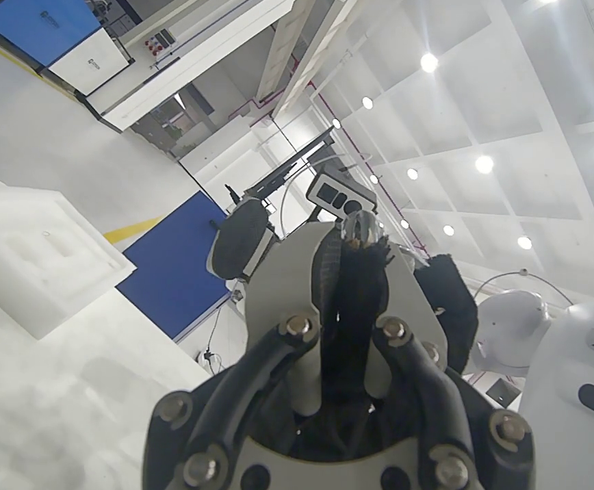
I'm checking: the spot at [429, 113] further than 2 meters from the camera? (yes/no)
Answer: yes
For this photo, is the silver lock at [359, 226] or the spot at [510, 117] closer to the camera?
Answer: the silver lock at [359, 226]
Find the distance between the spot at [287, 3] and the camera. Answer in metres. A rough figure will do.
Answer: around 4.4 meters
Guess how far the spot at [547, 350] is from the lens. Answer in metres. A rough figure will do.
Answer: around 0.4 meters
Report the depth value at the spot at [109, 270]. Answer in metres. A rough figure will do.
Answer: around 0.6 meters
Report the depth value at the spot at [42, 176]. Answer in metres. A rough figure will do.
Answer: around 2.3 meters
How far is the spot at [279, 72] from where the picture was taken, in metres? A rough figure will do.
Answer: around 7.0 meters
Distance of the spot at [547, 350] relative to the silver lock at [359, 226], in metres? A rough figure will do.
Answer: around 0.4 meters
